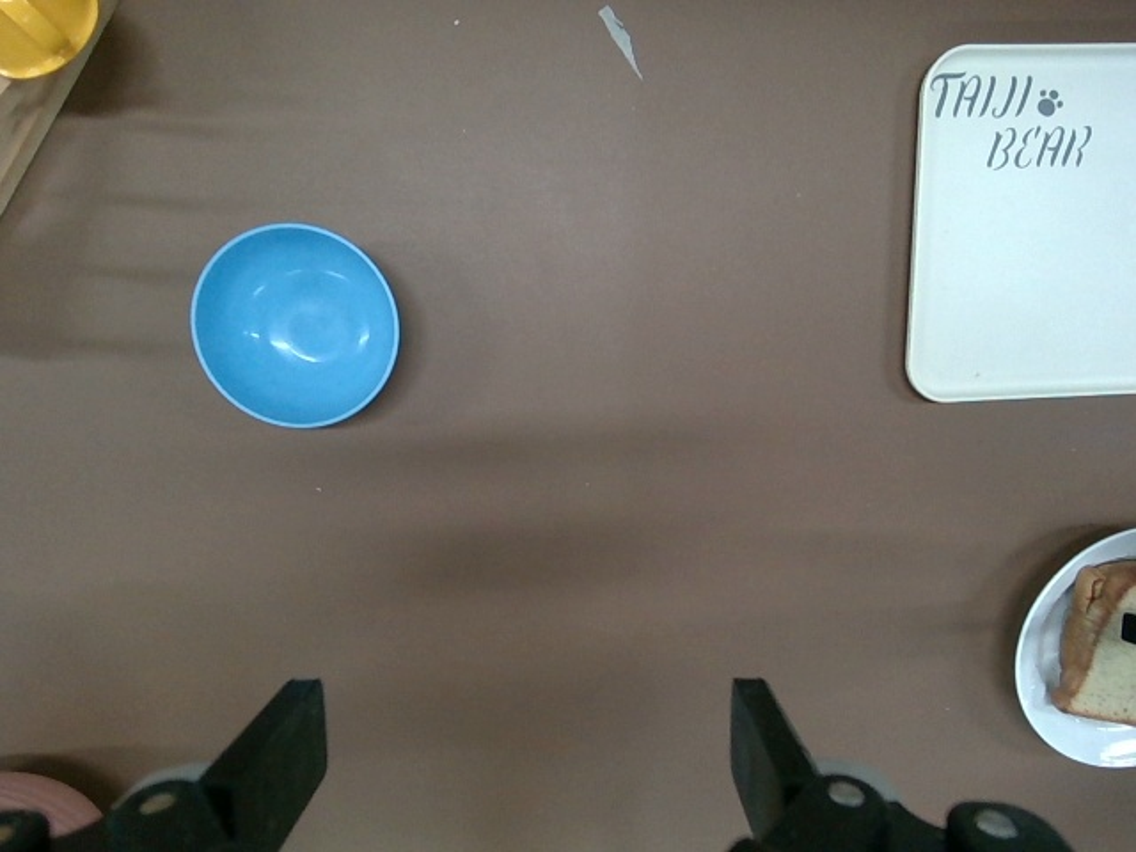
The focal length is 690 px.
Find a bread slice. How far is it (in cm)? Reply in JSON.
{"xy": [1097, 634], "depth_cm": 54.6}
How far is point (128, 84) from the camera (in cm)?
46.4
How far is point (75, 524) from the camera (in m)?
0.516
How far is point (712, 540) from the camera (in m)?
0.559
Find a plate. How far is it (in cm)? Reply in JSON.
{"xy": [1023, 247], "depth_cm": 53.2}
